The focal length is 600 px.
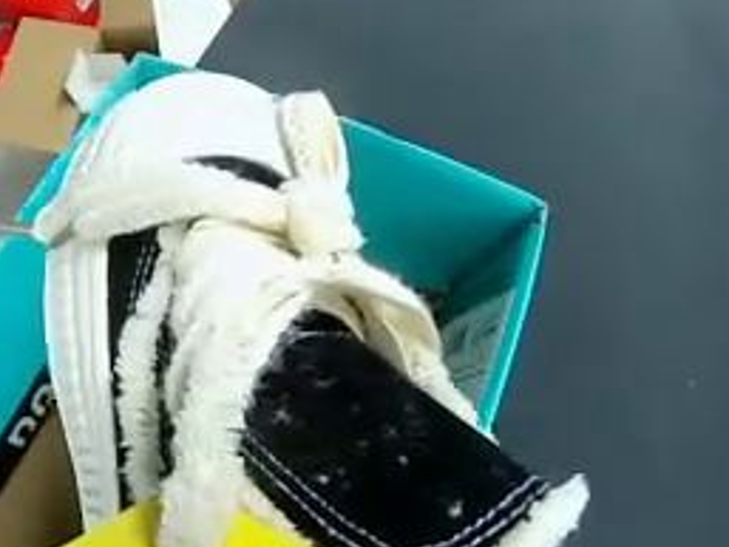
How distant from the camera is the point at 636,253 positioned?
18.36 inches

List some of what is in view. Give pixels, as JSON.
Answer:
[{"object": "shoe", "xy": [239, 330]}]

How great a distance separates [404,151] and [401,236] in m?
0.069

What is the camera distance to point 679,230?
48.8 cm

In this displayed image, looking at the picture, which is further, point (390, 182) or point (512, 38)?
point (512, 38)

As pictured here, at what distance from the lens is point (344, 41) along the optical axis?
50.3 centimetres

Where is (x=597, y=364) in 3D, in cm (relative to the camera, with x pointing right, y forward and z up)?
(17.5, 41.8, -6.4)

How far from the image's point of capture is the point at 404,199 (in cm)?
30.8

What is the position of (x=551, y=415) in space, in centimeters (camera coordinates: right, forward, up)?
(13.4, 39.5, -9.4)

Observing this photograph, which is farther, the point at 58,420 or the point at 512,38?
the point at 512,38

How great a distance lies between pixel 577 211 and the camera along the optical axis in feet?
1.543

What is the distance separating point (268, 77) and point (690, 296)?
401 millimetres

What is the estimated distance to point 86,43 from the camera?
91.7cm

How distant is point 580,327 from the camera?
0.427m

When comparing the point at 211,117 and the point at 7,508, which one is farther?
the point at 7,508

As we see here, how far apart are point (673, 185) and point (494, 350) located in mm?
372

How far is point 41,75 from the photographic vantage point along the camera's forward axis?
0.863 m

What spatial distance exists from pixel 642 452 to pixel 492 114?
293 mm
